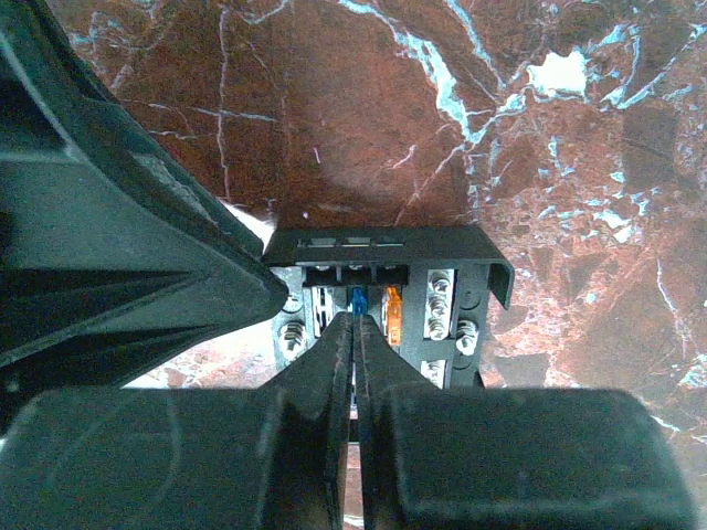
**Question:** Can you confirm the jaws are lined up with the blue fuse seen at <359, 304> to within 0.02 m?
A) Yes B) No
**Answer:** A)

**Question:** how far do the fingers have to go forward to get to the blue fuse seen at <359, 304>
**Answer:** 0.6 cm.

